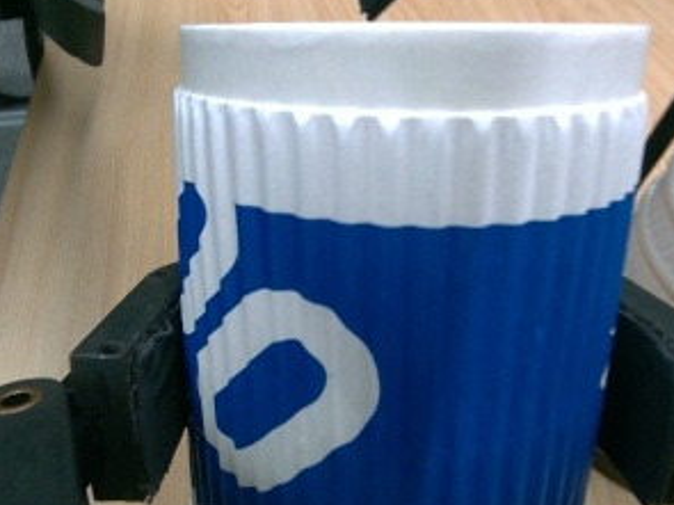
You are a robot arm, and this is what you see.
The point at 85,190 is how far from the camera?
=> 24.4 cm
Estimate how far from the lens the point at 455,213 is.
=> 4.8 cm
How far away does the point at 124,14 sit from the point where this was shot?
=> 34.8 cm
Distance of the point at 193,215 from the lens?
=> 6.1 cm
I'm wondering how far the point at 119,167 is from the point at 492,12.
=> 28.6 cm
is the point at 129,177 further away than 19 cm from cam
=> Yes
